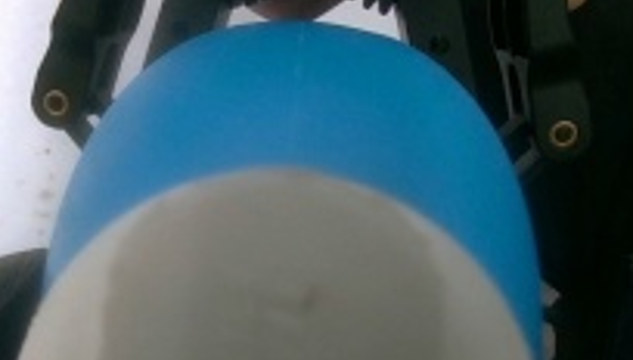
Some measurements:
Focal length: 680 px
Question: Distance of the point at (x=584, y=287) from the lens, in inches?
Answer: The depth is 19.4 in.

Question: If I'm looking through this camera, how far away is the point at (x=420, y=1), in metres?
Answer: Estimated at 0.106 m.

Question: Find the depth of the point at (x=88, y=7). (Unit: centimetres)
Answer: 10.9 cm.

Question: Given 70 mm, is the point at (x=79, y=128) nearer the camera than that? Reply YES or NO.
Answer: NO

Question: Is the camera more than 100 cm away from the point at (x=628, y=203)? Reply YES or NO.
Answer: NO

